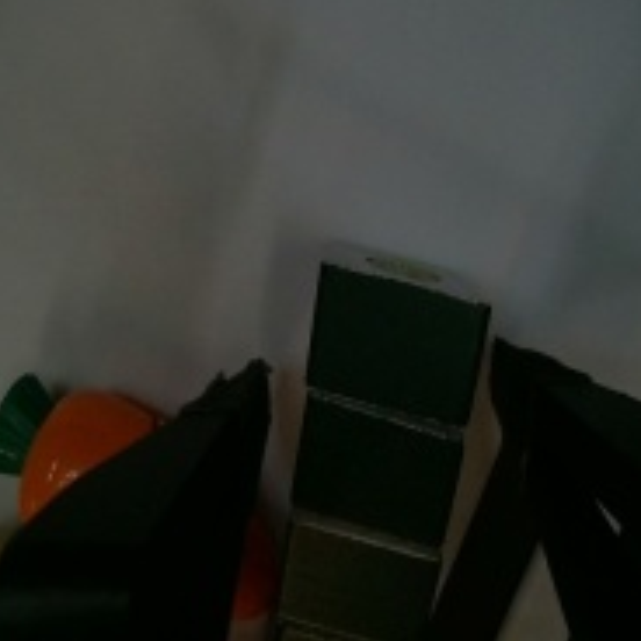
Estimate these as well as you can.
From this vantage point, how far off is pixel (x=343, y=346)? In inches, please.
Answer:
4.9 inches
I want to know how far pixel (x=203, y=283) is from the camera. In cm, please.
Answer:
16.2 centimetres
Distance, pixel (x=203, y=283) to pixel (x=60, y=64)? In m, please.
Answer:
0.060 metres
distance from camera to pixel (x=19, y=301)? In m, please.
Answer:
0.170 metres
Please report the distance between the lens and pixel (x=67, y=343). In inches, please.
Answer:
6.7 inches
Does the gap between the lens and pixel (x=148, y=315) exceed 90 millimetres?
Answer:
Yes
